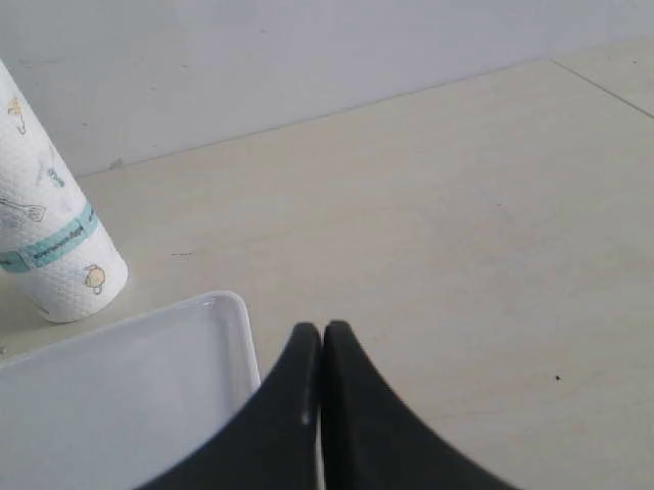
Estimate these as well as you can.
**Which way, and how far, should the hand shift sideways to be centered on the roll at (x=46, y=218)?**
left 206 mm

**How far must the jaws travel forward to reach the level of the roll at (x=46, y=218)?**
260 mm

